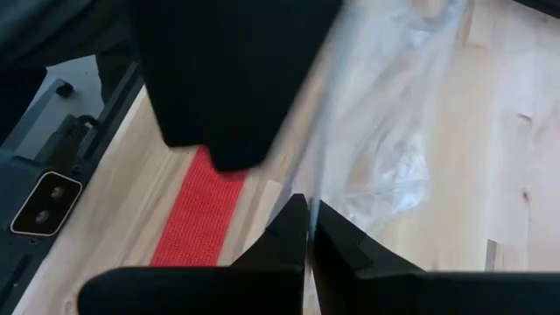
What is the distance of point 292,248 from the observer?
0.07 m

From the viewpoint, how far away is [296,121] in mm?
278

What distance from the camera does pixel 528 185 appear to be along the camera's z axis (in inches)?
11.71

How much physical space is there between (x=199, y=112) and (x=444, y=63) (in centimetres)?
36.2

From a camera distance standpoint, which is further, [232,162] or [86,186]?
[86,186]

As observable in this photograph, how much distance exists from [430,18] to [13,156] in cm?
42.9

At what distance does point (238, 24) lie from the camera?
4.3 centimetres

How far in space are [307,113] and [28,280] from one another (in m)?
0.26

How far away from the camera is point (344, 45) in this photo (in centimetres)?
31.3

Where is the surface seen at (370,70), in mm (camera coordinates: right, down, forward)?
(97, -97, 307)

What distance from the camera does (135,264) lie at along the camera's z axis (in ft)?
0.73

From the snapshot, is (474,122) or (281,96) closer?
(281,96)

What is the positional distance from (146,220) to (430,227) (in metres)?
0.26

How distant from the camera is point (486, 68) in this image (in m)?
0.34

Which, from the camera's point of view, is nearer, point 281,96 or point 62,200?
point 281,96

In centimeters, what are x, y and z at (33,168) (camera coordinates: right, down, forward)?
(-16.2, 0.6, 18.2)

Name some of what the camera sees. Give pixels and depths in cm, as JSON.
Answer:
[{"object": "bag", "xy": [319, 178], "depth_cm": 26.3}]

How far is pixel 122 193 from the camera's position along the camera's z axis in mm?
235
